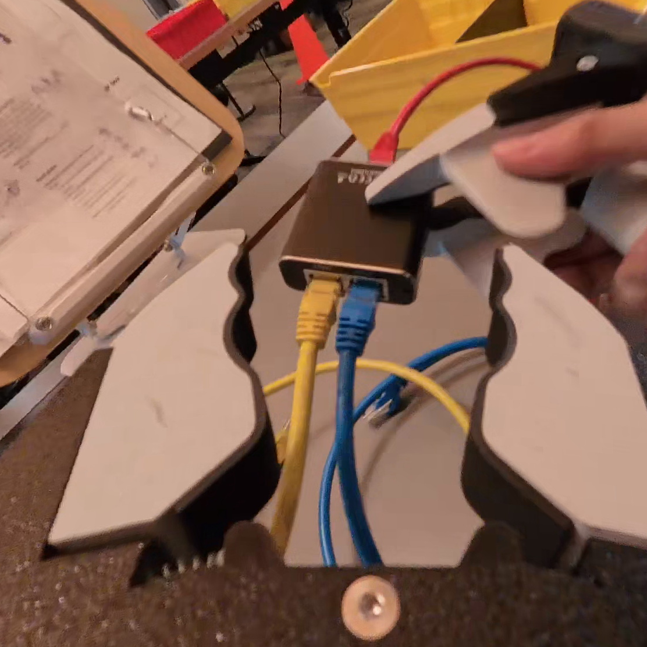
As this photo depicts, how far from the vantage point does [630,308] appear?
15.9 centimetres

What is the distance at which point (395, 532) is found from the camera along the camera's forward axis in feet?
0.807

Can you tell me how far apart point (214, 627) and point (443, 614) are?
0.023 m

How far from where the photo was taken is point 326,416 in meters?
0.321

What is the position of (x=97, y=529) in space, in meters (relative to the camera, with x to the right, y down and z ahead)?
(-0.028, 0.026, 0.066)

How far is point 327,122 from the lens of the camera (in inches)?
26.53

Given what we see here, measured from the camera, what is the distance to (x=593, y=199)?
169 millimetres

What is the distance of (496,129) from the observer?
0.159 metres

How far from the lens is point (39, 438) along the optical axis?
0.078m

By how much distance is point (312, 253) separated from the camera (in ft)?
0.575

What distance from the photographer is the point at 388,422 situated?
0.289m

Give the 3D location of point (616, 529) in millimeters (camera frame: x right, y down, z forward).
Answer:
(38, 26, 58)

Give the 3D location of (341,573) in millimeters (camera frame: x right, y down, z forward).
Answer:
(3, 27, 54)
